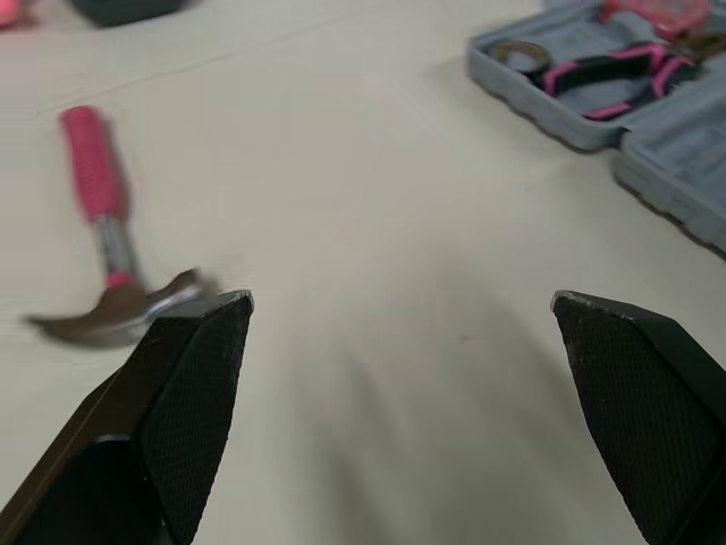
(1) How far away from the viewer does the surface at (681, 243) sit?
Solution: 8.2 in
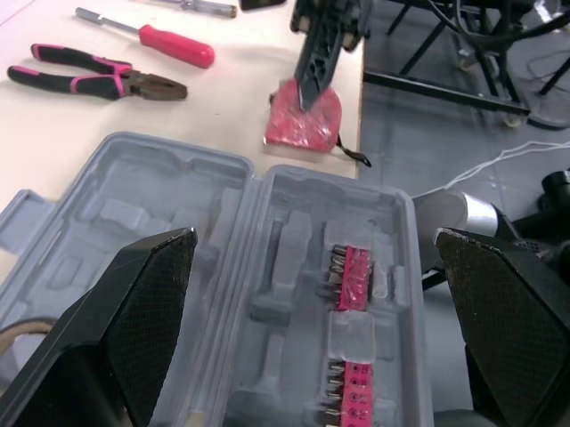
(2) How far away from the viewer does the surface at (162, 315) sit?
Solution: 3.0 in
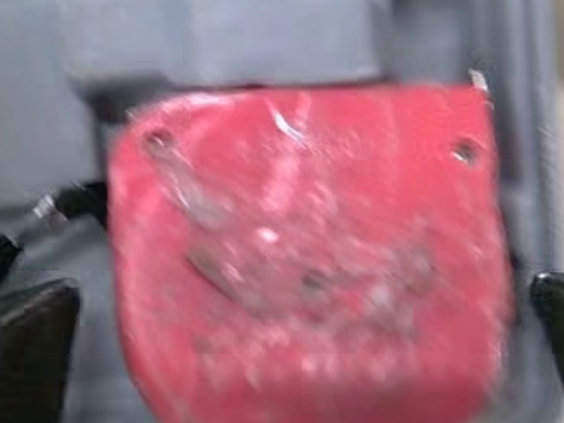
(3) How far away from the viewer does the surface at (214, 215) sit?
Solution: 3.7 in
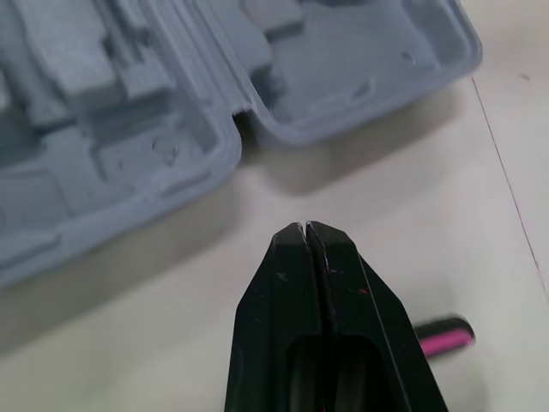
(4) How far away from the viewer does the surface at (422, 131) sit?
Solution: 5.9 in
